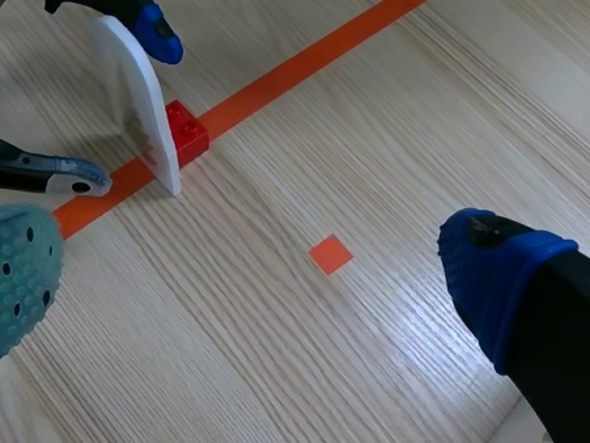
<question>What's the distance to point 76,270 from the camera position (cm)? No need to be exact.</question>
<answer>29cm</answer>
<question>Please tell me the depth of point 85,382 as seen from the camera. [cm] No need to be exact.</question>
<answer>27cm</answer>
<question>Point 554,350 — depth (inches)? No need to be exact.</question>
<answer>3in</answer>
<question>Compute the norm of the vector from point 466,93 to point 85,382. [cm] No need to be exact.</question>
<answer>30cm</answer>
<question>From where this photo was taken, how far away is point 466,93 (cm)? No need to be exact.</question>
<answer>36cm</answer>
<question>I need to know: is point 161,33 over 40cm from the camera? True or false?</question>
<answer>false</answer>
